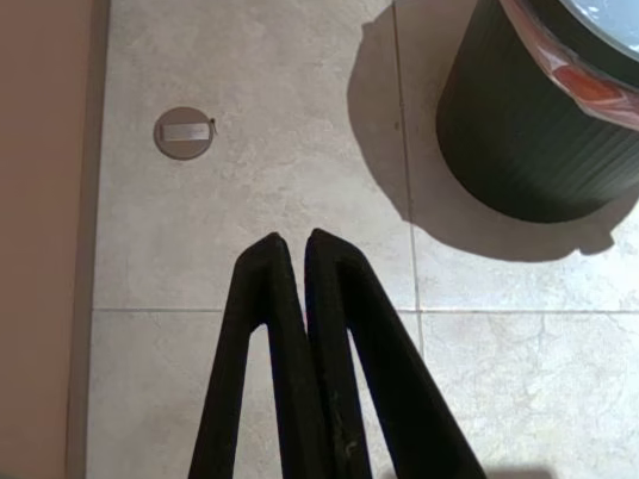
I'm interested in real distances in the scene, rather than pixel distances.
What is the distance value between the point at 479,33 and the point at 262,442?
0.389 metres

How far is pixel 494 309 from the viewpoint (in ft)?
2.462

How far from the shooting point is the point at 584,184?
707mm

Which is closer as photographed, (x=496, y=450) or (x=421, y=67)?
(x=496, y=450)

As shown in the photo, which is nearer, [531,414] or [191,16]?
[531,414]

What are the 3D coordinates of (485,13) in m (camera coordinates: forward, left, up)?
(0.632, -0.124, 0.172)

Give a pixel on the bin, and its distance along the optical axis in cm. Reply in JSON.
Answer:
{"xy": [526, 153], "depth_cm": 68.2}

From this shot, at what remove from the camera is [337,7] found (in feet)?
2.930

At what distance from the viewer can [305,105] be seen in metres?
0.829

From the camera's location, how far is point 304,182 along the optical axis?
787 mm

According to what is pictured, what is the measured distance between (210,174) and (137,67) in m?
0.151

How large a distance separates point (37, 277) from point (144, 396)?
0.652 feet

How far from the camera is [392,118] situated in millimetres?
836

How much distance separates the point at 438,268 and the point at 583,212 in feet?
0.480

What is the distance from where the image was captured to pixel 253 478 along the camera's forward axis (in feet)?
2.285

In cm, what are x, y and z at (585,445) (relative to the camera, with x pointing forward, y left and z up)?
(71.3, -23.2, -18.3)

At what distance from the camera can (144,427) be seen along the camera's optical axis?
2.173ft

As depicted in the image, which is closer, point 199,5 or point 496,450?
point 496,450
